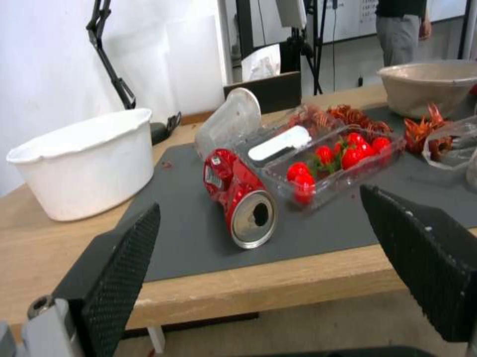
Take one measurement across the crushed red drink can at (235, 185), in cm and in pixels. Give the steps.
True size ≈ 13.2 cm
Edges: (216, 149), (265, 242)
Size in pixels = sqrt((265 - 216)^2 + (242 - 149)^2) = 105 px
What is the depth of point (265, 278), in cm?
23.1
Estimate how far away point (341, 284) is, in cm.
22.0
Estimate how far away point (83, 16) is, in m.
0.75
